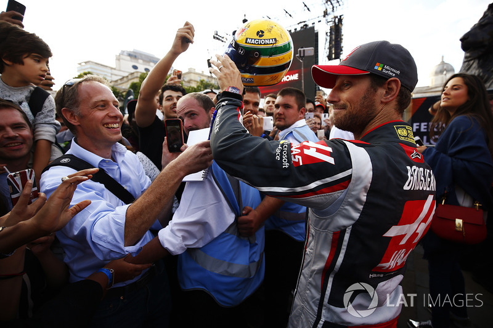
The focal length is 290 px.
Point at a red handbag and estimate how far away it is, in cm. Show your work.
Pixel: (459, 223)
Edge pixels: (433, 218), (485, 229)
Apparent size = √((485 − 433)² + (229 − 218)²) = 53 px
Physical size ≈ 26.4 cm
Distance = focal length × physical size / apparent size = 290 × 26.4 / 53 = 144.5 cm
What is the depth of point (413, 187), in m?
0.761
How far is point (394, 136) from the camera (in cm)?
80.3
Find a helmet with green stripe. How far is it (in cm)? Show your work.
Pixel: (261, 52)
Edge pixels: (258, 20), (264, 85)
Apparent size = √((264 − 258)² + (85 − 20)²) = 65 px
Physical size ≈ 23.2 cm
Distance = focal length × physical size / apparent size = 290 × 23.2 / 65 = 103.5 cm
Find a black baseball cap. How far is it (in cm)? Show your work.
Pixel: (371, 63)
Edge pixels: (312, 71), (414, 62)
Apparent size = √((414 − 312)² + (71 − 62)²) = 102 px
Physical size ≈ 30.2 cm
Distance = focal length × physical size / apparent size = 290 × 30.2 / 102 = 85.9 cm
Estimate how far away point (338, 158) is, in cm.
69.6
